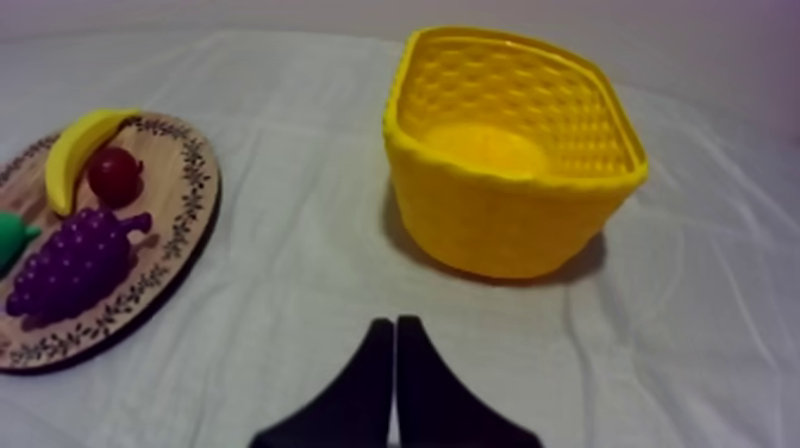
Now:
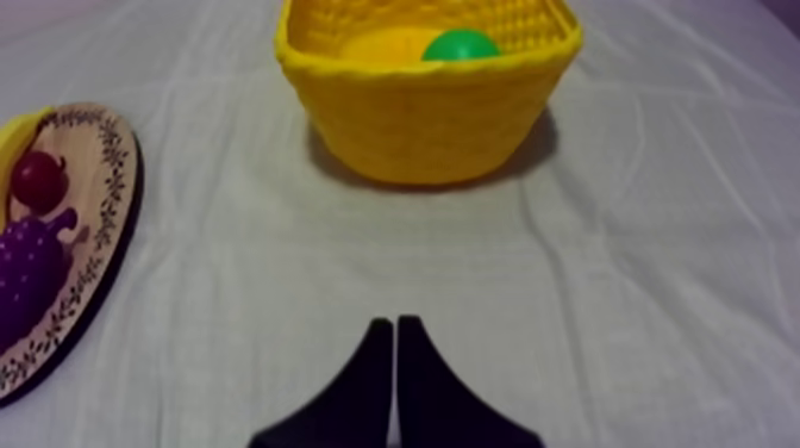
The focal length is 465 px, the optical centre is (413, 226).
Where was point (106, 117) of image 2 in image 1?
[192, 137]
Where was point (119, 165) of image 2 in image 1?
[199, 186]
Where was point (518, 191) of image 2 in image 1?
[564, 297]
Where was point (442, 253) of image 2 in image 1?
[488, 339]
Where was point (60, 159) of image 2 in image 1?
[139, 162]
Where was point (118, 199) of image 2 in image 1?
[193, 218]
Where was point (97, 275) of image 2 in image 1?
[160, 283]
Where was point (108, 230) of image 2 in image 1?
[179, 244]
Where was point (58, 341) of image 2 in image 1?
[109, 332]
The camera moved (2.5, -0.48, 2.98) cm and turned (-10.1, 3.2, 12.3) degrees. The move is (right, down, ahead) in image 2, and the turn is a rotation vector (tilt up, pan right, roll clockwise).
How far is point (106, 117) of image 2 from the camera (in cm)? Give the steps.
Same point in image 1: (192, 137)
Lens distortion: too large to triangulate
Depth by eye ≈ 34.8 cm
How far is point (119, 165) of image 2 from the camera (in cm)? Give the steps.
Same point in image 1: (199, 186)
Lens distortion: too large to triangulate
Depth by eye ≈ 31.3 cm
